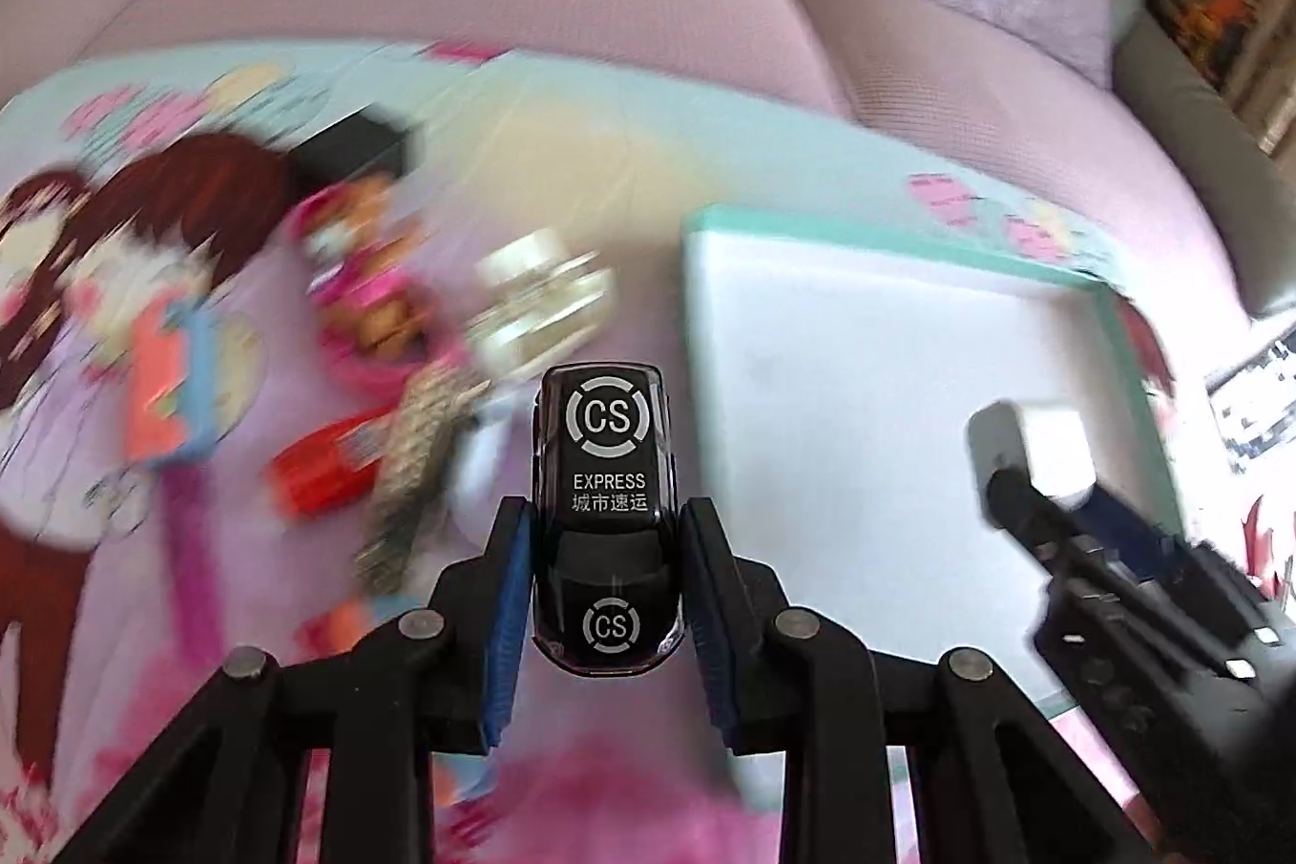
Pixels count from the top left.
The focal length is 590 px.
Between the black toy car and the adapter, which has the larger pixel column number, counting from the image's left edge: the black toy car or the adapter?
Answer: The adapter.
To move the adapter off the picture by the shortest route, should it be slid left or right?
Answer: Right.
